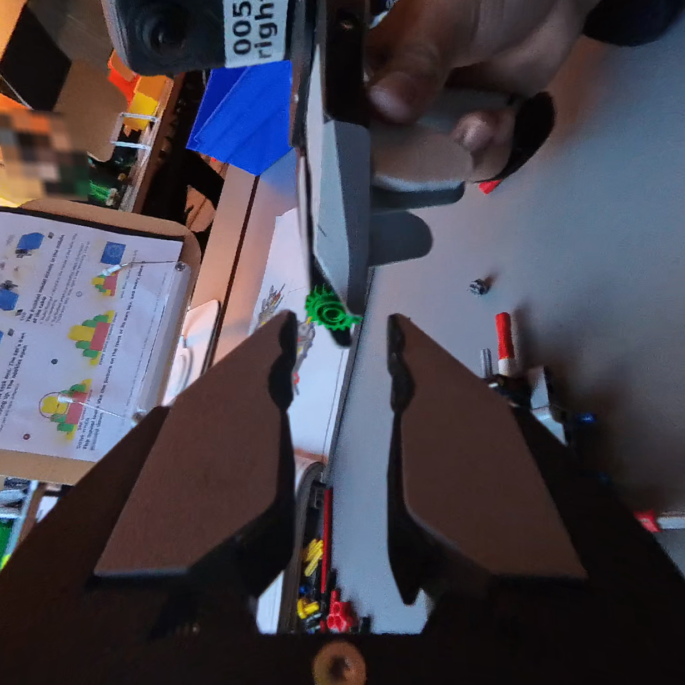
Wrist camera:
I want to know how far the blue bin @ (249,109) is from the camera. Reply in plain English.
Relative to the camera, the blue bin @ (249,109) sits at a depth of 20.5 in.
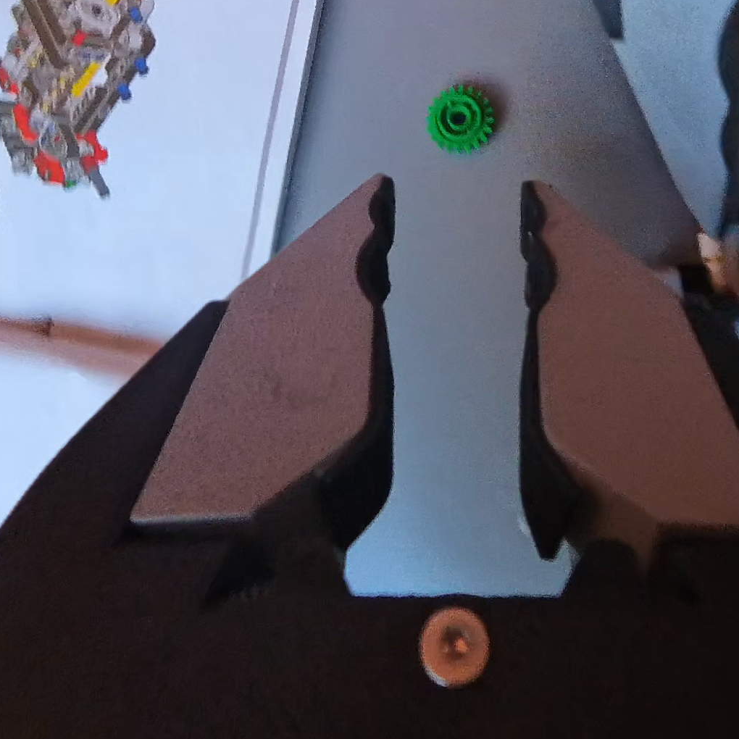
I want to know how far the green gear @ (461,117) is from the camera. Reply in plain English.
Relative to the camera, the green gear @ (461,117) sits at a depth of 6.8 in.
